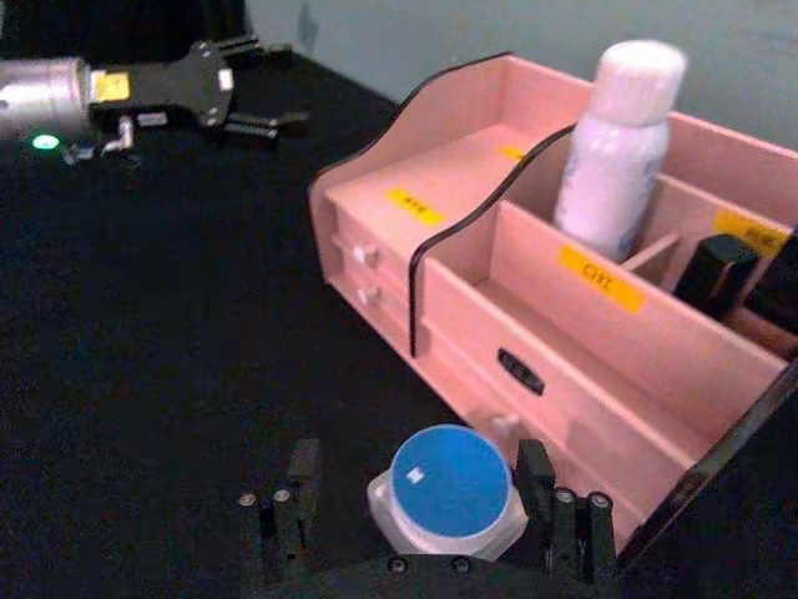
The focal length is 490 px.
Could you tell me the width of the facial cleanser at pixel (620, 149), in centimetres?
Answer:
around 4.2 centimetres
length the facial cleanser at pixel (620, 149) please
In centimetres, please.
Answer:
around 9.6 centimetres
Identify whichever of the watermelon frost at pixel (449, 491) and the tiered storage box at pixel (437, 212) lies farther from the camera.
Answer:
the tiered storage box
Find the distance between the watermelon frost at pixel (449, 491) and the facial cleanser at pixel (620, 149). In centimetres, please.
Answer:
around 17.4 centimetres
